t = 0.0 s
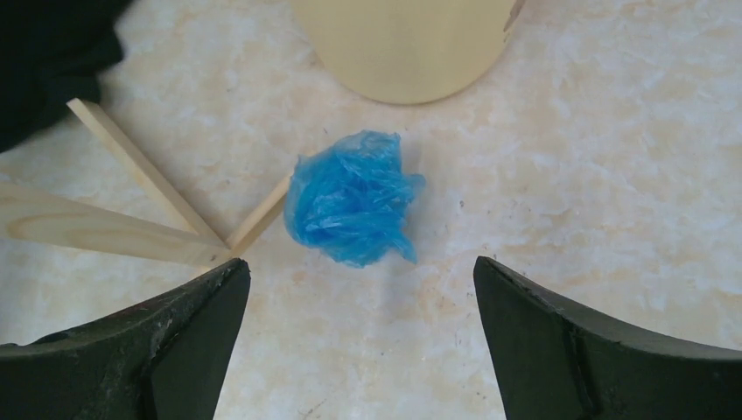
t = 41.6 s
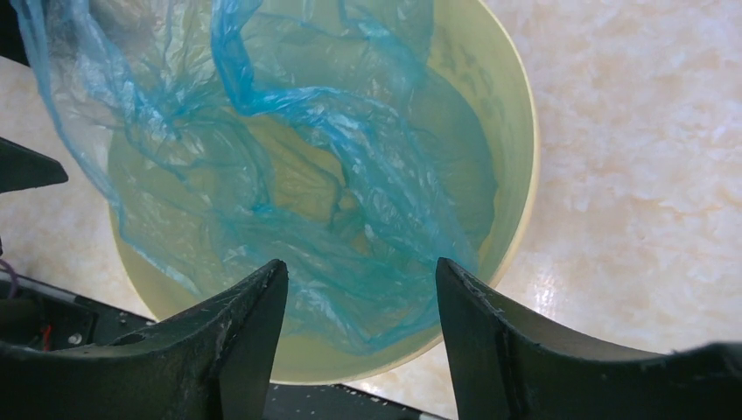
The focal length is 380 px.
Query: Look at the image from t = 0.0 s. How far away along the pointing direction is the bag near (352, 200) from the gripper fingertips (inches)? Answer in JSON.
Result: {"result_in": 4.8}
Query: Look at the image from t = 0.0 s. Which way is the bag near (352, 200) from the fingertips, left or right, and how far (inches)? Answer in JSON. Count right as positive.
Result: {"right_in": -0.4}
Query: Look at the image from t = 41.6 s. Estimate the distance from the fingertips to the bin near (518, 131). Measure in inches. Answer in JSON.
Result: {"result_in": 3.9}
